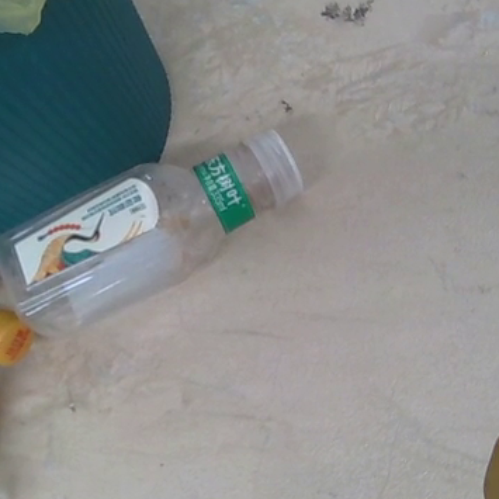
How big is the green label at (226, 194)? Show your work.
Real size ≈ 3.8 cm
Edge pixels: (209, 160), (241, 224)
Apparent size = √((241 - 209)² + (224 - 160)²) = 72 px
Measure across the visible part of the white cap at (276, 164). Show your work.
Real size ≈ 3.8 cm
Edge pixels: (262, 134), (292, 199)
Apparent size = √((292 - 262)² + (199 - 134)²) = 72 px
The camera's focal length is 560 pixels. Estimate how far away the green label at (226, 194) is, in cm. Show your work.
Distance from the camera = focal length × real size / apparent size = 560 × 3.8 / 72 = 29.6 cm
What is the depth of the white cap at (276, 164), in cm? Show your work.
Distance from the camera = focal length × real size / apparent size = 560 × 3.8 / 72 = 29.6 cm
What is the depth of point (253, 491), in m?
0.274
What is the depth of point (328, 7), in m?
0.353
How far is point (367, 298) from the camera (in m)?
0.287
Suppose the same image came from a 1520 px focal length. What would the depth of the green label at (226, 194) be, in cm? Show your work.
Distance from the camera = focal length × real size / apparent size = 1520 × 3.8 / 72 = 80.2 cm
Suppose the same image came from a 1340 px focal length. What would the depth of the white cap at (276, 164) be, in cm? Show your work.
Distance from the camera = focal length × real size / apparent size = 1340 × 3.8 / 72 = 70.7 cm
